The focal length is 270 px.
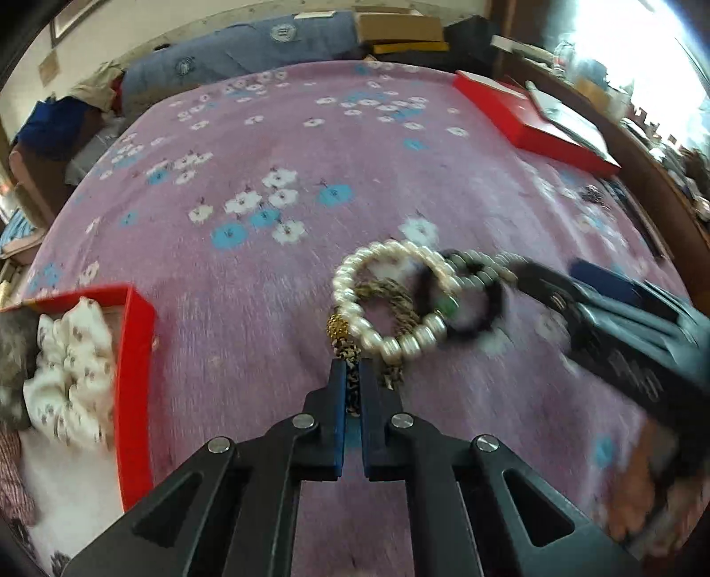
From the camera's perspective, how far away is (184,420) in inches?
4.19

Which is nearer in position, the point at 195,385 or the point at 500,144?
the point at 195,385

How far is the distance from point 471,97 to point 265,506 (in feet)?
1.64

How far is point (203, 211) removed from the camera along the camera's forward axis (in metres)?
0.17

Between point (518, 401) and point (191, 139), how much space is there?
0.38m

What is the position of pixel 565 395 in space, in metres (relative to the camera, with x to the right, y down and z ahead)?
(0.126, 0.059, 0.118)

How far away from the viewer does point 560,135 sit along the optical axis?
232 millimetres

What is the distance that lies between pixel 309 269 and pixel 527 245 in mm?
158

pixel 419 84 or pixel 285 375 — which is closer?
pixel 285 375

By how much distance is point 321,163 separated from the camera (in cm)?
20.5

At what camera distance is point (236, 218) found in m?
0.17

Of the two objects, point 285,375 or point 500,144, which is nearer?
point 285,375

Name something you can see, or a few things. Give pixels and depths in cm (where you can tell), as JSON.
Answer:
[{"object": "pearl bracelet", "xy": [391, 302]}, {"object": "leopard-print bracelet", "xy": [351, 351]}, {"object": "red box", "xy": [133, 355], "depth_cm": 10.4}]

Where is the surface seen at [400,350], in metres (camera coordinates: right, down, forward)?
(0.021, 0.024, 0.119)

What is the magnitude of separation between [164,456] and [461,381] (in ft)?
0.51

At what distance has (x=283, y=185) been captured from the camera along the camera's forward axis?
189 millimetres

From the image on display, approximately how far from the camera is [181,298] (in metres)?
0.14

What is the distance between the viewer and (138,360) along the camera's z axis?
0.350ft
